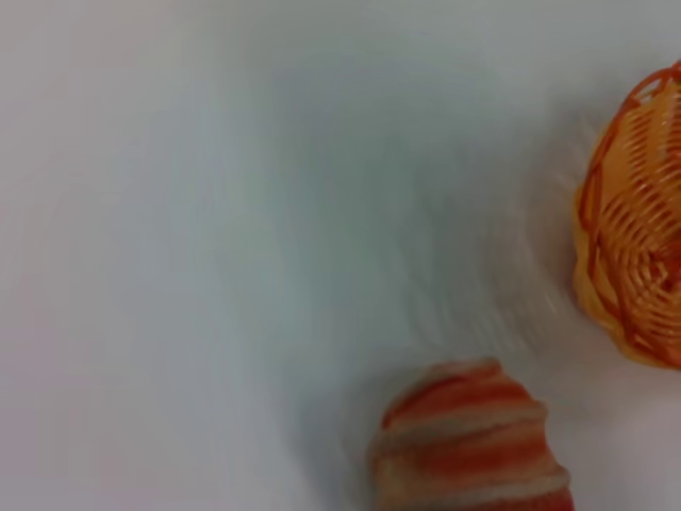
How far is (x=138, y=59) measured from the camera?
27.9cm

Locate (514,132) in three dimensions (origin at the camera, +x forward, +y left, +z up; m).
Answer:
(0.297, -0.083, 0.057)

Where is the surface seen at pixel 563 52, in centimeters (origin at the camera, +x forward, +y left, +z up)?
(32.5, -11.4, 10.2)

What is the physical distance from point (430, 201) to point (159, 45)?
135 mm

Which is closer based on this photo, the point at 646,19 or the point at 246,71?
the point at 246,71

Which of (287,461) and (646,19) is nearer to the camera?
(287,461)

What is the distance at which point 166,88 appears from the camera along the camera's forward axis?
280mm

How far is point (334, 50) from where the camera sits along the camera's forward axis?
28.4 centimetres

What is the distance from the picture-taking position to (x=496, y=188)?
0.969ft

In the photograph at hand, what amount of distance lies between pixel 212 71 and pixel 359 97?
64mm

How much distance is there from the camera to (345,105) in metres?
0.281

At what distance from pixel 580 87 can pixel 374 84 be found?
110 mm

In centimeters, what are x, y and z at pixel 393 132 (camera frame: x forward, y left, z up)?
(28.9, -2.7, 5.6)

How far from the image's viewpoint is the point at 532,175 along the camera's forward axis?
0.300 m

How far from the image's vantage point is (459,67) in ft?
0.988

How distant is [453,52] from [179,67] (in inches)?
4.92

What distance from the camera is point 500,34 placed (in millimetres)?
317

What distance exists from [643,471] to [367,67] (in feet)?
0.695

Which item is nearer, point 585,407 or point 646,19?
point 585,407

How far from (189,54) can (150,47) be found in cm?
1.7

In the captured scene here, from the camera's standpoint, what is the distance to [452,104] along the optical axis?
0.960 ft
